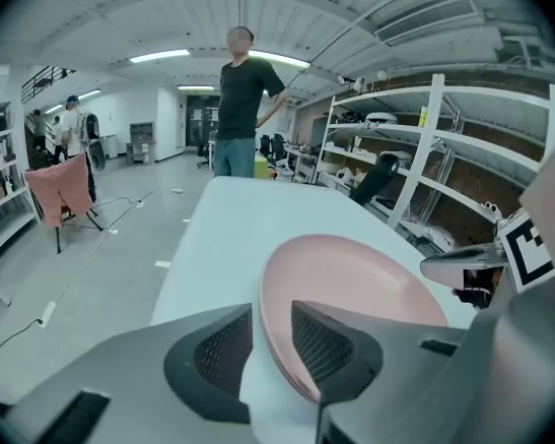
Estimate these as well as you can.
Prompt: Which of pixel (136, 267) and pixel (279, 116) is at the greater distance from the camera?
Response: pixel (279, 116)

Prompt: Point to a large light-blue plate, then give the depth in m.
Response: not in the image

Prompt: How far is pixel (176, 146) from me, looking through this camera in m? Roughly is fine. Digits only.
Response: 5.1

